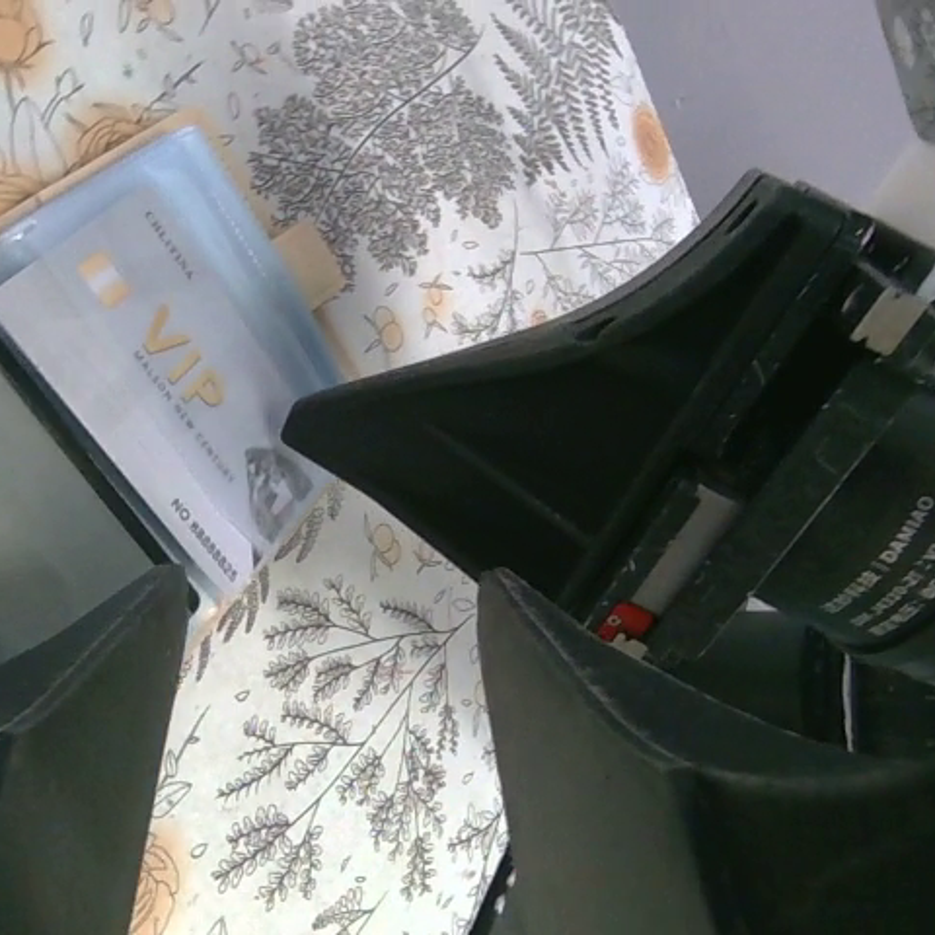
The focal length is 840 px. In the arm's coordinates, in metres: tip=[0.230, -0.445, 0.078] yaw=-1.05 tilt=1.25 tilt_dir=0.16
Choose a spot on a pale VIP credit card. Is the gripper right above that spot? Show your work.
Pale VIP credit card: at (125, 326)
Going straight down, the gripper lands at: (128, 600)
Error right in the image ≈ -0.014 m
Error up in the image ≈ 0.060 m
Image right, in the arm's axes = (cos(yaw), sin(yaw)) = (cos(-1.05), sin(-1.05)) = (0.498, -0.867)
Image up, in the arm's axes = (-sin(yaw), cos(yaw)) = (0.867, 0.498)
Move = error right · image right + error up · image up = -0.014 · (0.498, -0.867) + 0.060 · (0.867, 0.498) = (0.045, 0.042) m
Target = tip + move = (0.230, -0.445) + (0.045, 0.042) = (0.275, -0.403) m
Distance to move = √(0.045² + 0.042²) = 0.062 m
Lined up (within 0.02 m)? 0.062 ≥ 0.02, so no
